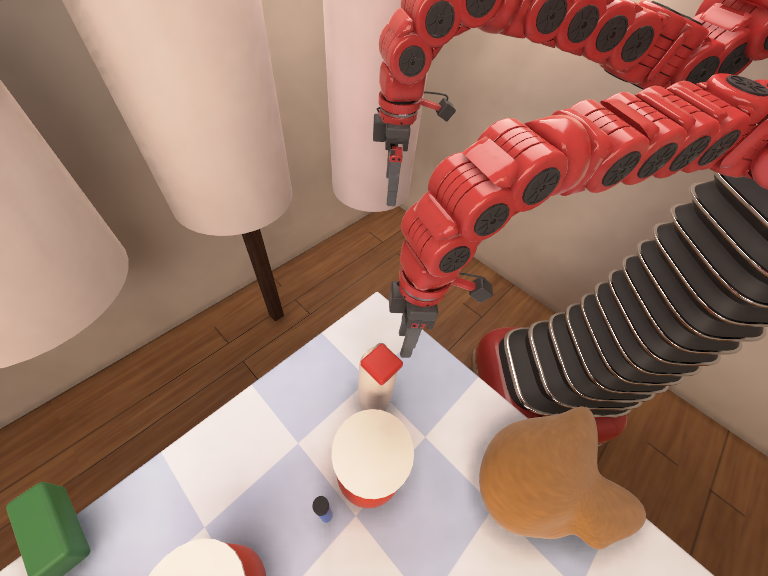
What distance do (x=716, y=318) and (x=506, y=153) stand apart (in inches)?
31.73

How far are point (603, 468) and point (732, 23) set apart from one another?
1.420m

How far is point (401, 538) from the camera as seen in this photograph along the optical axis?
22.56 inches

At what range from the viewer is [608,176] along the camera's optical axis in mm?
377

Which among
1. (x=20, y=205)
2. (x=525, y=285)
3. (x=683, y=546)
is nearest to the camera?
(x=20, y=205)

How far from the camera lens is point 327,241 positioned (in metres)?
2.015

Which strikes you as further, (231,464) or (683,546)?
(683,546)

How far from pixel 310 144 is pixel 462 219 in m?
1.381

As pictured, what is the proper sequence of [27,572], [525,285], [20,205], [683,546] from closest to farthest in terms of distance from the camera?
[27,572], [20,205], [683,546], [525,285]

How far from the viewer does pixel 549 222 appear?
1565 mm

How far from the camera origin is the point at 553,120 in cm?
34.7

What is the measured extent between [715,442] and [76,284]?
226.6cm

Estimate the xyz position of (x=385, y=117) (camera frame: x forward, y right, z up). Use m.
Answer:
(0.560, 0.002, 0.278)

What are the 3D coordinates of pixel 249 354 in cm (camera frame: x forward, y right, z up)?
(154.0, -60.4, -29.9)

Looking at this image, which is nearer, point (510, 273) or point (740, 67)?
point (740, 67)

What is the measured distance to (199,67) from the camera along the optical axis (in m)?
0.660

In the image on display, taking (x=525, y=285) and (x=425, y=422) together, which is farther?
(x=525, y=285)

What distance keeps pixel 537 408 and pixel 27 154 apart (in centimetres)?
146.0

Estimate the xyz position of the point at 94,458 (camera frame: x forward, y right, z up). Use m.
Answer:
(1.246, -1.051, -0.619)

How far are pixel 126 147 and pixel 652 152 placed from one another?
1.293m

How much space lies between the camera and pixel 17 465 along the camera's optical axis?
3.988ft

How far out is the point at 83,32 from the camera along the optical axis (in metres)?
0.628

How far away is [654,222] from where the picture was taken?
49.92 inches
